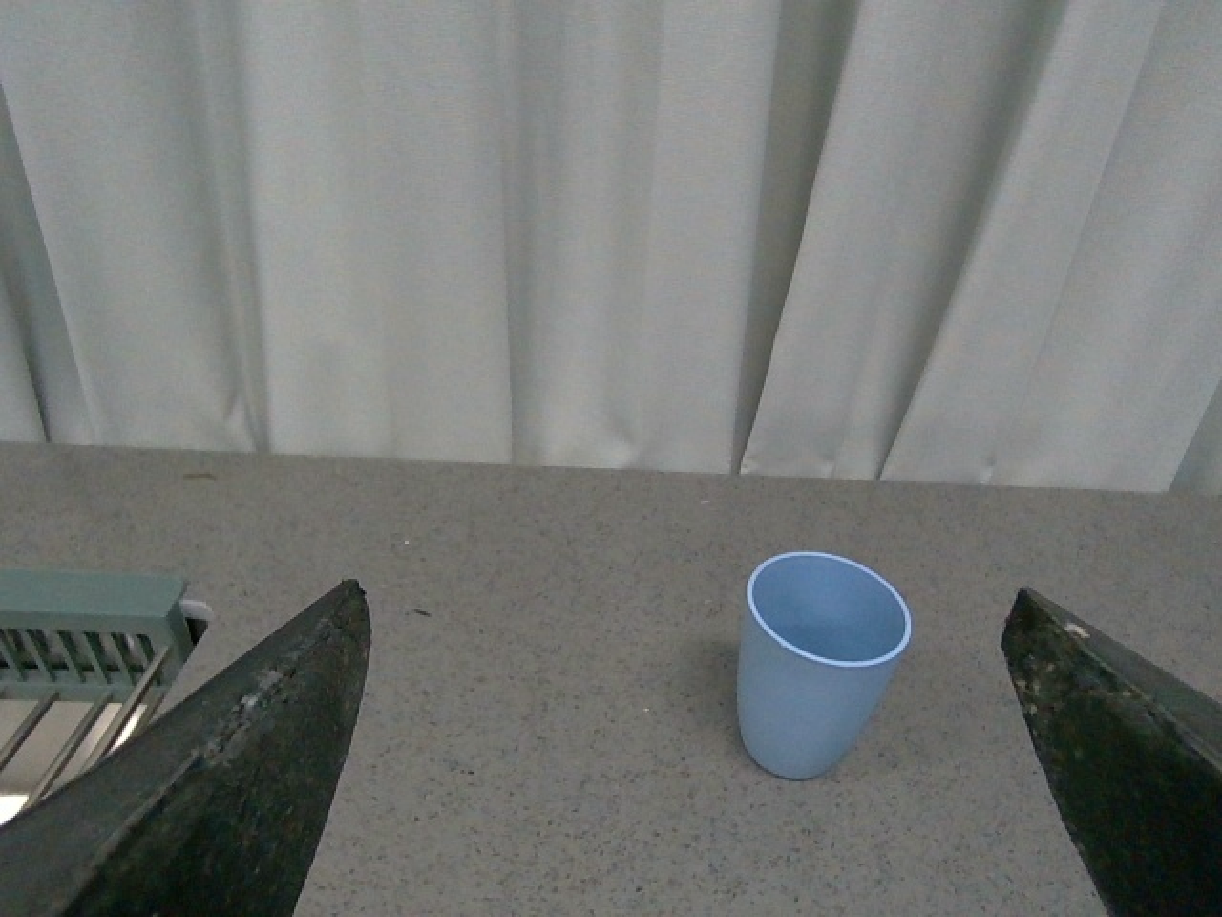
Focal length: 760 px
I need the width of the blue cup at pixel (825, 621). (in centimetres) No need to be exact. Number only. 7
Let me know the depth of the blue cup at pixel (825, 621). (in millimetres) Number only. 416
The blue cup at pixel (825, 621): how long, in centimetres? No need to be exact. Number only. 12
